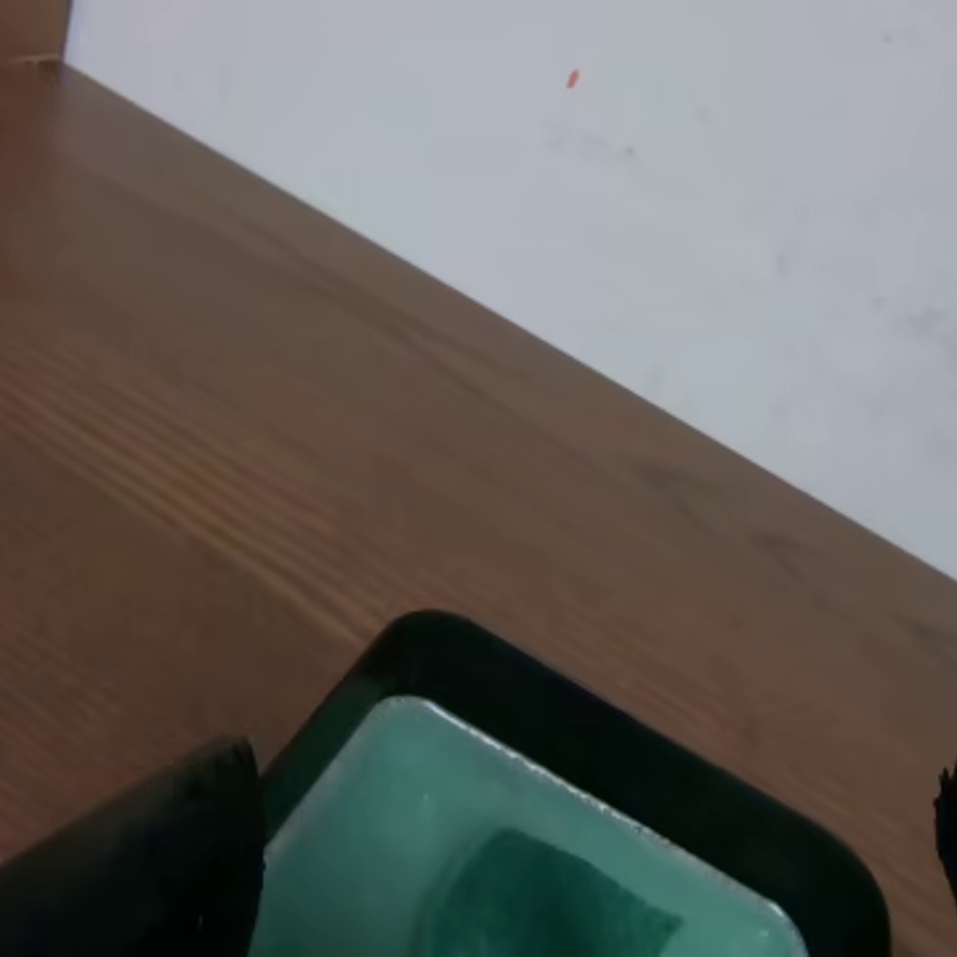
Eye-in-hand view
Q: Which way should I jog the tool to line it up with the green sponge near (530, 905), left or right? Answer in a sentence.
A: In this image, the green sponge near (530, 905) sits on the gripper's left.
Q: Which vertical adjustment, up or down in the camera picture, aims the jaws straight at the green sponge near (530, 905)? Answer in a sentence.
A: Going by the hand-eye camera, the hand must shift toward the green sponge near (530, 905) down.
